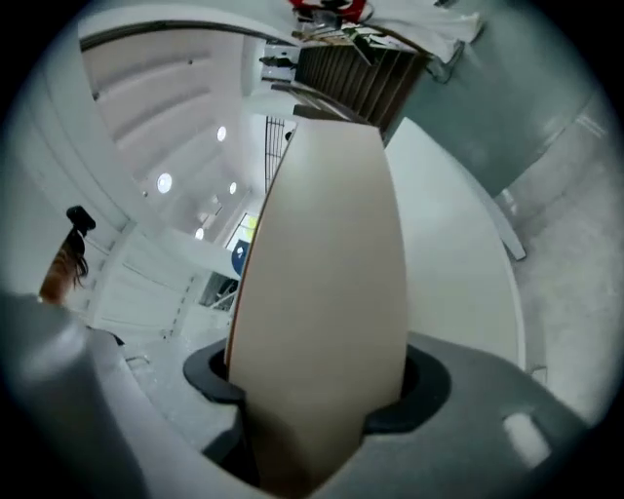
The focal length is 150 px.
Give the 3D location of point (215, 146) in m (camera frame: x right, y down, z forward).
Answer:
(-4.839, -5.146, 5.544)

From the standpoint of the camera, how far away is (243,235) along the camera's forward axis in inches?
332.73

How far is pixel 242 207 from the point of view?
8.681 metres

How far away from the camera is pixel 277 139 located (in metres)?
5.644

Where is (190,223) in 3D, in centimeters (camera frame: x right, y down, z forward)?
(-595.0, -131.3, 580.1)

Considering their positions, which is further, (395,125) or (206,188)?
(206,188)

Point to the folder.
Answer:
(331, 273)

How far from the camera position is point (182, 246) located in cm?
144.5

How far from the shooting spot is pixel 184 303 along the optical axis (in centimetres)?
243.7

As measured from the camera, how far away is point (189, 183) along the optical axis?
5.025 m

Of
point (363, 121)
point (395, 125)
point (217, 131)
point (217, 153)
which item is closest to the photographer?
point (395, 125)

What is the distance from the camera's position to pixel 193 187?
530.8cm

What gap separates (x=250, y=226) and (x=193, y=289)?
6.632m

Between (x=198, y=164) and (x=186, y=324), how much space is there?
6.565 metres

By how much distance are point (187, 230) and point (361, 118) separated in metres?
7.876

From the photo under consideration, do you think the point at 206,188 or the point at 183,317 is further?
the point at 206,188

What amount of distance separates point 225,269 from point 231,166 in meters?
8.312

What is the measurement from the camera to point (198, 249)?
1478mm
